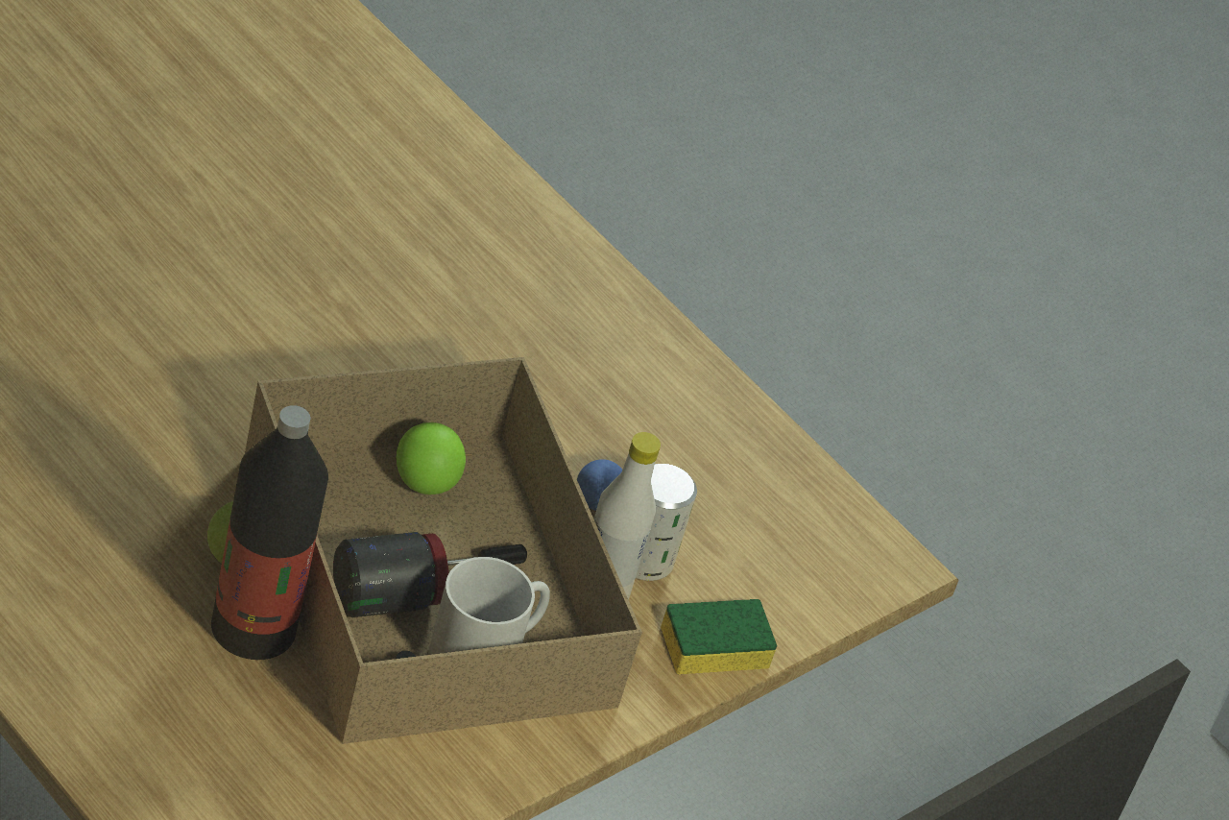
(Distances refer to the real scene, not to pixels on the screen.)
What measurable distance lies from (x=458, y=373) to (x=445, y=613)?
13.32 inches

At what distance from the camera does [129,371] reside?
376.3 cm

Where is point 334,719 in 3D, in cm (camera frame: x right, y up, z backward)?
(-28.3, -31.3, -346.8)

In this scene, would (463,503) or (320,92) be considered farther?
(320,92)

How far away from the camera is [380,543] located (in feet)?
11.617

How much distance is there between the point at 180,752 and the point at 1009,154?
260.3 centimetres

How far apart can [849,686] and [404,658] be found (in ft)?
4.745

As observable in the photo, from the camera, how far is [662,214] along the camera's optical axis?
5.356 meters

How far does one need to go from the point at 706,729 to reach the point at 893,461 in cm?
63.9

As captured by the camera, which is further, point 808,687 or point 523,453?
point 808,687

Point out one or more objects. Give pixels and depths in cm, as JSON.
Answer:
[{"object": "mug", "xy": [486, 606], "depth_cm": 356.1}, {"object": "screwdriver", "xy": [501, 553], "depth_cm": 365.0}]

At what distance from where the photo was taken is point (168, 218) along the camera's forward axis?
12.962ft

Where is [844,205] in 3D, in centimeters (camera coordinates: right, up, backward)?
(36.6, 32.5, -546.2)

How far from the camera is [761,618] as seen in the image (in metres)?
3.641

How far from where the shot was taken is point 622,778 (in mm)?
4527

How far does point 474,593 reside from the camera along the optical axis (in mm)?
3547

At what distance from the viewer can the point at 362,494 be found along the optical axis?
3.698m

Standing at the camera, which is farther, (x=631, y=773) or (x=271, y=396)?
(x=631, y=773)
